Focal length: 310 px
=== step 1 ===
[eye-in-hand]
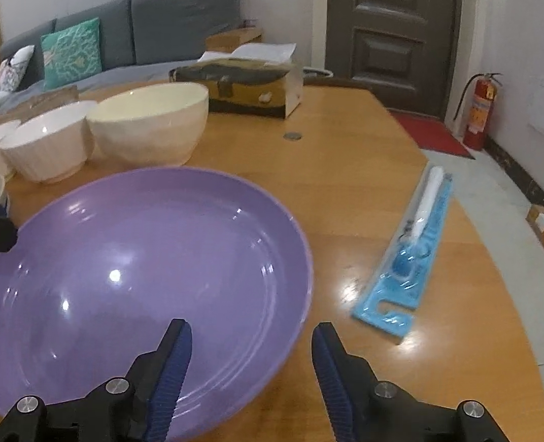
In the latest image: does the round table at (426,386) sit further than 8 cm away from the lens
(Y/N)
Y

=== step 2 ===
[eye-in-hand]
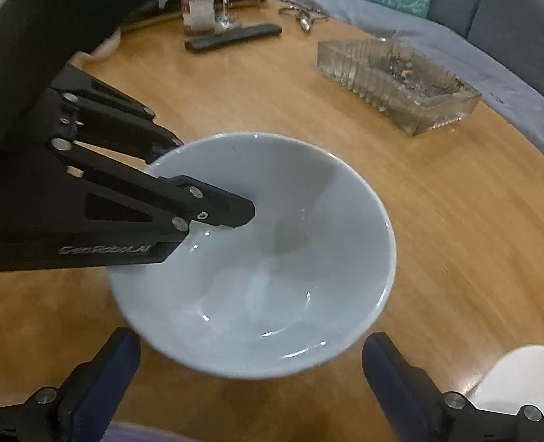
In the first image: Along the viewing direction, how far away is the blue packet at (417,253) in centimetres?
19.0

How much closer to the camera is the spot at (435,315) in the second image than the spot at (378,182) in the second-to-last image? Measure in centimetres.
10.3

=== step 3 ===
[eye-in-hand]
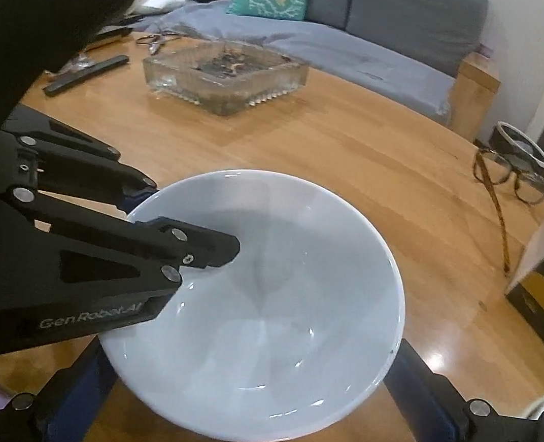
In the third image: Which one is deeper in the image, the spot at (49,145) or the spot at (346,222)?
spot at (346,222)

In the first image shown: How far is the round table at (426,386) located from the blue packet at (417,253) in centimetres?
9.0

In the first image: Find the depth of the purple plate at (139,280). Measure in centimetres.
16.8

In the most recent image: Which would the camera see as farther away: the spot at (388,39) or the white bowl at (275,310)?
spot at (388,39)

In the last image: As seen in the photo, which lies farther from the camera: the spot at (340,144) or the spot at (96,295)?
spot at (340,144)

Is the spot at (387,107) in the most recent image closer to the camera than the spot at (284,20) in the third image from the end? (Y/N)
Y

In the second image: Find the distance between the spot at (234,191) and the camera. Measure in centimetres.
16.1

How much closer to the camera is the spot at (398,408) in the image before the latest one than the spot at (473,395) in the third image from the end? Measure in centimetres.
4.2

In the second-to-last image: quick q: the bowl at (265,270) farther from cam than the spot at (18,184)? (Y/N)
Y

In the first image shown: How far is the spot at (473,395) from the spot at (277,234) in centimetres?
14.1

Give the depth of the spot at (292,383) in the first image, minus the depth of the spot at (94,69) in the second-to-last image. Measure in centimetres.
-21.2

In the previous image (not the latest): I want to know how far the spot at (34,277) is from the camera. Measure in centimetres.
16.0

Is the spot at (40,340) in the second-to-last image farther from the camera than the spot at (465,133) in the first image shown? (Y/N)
N

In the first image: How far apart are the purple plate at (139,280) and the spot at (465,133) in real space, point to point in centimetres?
202.0

